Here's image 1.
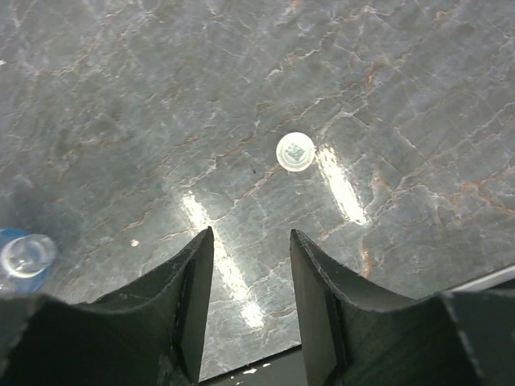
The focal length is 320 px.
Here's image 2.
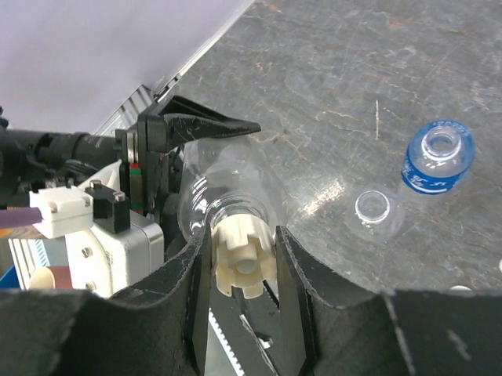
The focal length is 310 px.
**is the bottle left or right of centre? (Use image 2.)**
right

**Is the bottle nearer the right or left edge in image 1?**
left

